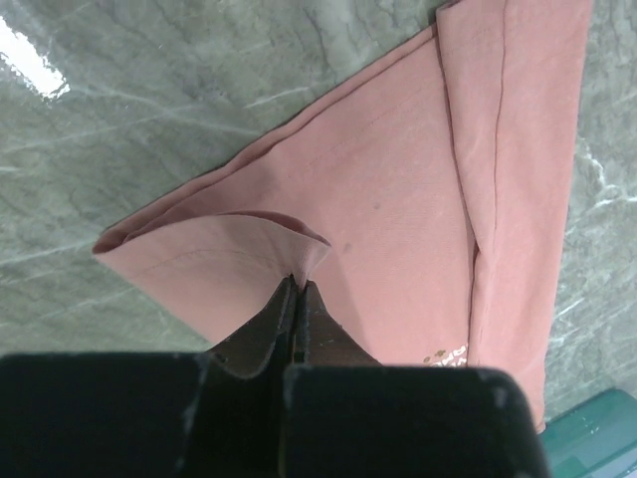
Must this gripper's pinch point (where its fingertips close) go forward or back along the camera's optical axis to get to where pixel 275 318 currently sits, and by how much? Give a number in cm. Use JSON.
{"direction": "back", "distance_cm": 4.7}

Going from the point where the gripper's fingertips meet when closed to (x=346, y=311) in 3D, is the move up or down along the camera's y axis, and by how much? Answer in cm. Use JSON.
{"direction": "down", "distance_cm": 3.3}

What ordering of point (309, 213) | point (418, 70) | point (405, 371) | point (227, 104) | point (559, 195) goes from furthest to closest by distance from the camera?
point (559, 195)
point (309, 213)
point (418, 70)
point (227, 104)
point (405, 371)

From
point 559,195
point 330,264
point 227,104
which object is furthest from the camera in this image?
point 559,195

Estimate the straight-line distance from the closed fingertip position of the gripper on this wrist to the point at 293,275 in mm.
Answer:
9

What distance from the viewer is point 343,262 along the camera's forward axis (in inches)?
9.98

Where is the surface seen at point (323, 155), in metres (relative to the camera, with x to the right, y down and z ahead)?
(0.004, -0.045, 0.203)

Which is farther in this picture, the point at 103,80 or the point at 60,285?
the point at 60,285

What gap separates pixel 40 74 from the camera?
0.469ft

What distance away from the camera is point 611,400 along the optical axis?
64.0 centimetres

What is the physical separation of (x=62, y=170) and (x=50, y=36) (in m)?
0.053

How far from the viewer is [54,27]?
137mm

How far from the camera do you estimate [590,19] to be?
21.0cm

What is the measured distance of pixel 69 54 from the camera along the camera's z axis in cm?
14.2

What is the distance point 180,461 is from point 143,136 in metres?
0.163

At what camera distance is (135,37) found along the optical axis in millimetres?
146

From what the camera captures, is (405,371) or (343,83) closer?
(405,371)

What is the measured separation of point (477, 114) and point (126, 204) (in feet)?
0.633

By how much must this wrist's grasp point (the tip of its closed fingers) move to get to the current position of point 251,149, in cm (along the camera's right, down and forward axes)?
(-2.6, -6.2, 3.9)

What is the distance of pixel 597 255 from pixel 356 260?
10.48 inches

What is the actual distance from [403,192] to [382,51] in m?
0.084

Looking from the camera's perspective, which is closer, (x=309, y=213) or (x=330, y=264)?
(x=309, y=213)

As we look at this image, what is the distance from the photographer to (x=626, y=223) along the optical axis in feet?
1.154

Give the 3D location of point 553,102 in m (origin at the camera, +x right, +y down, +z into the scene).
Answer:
(0.145, -0.085, 0.236)

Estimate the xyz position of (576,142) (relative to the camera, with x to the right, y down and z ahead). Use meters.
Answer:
(0.178, -0.068, 0.265)

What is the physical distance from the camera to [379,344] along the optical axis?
1.059ft
